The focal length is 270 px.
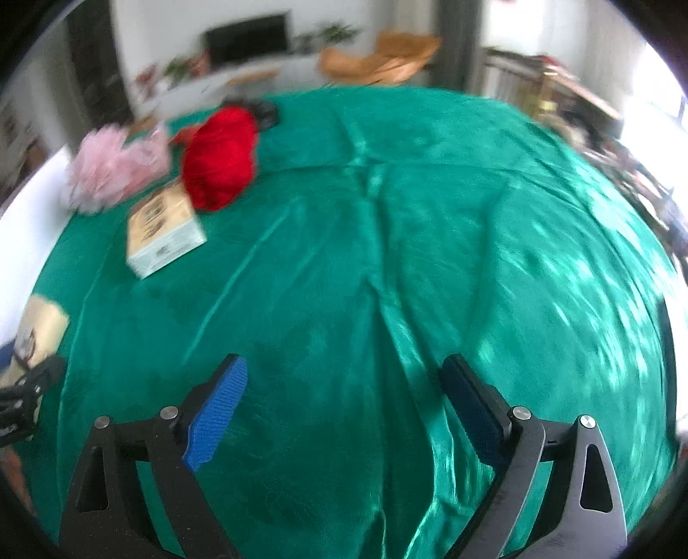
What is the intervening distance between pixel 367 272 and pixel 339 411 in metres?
0.073

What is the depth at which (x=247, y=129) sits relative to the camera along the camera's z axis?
0.599 feet

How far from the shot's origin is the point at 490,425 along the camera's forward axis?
65 mm

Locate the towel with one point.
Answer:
(41, 327)

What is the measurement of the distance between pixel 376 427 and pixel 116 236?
0.843 feet

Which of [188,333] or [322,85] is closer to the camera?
[188,333]

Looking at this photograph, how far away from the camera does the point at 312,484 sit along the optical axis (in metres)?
0.082

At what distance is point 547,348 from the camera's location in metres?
0.109

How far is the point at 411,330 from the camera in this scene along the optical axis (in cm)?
12.1

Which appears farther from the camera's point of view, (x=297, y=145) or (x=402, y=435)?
(x=297, y=145)

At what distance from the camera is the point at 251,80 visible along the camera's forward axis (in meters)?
1.768

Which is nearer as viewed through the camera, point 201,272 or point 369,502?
point 369,502

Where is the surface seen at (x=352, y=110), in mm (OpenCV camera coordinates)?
(16, -240, 310)

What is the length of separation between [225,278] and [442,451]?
14.0 centimetres

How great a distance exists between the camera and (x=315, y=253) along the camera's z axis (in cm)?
15.1

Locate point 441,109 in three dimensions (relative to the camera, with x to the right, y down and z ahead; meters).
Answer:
(0.158, -0.273, 0.328)

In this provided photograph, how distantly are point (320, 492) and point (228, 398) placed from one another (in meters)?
0.052

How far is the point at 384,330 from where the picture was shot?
4.77 inches
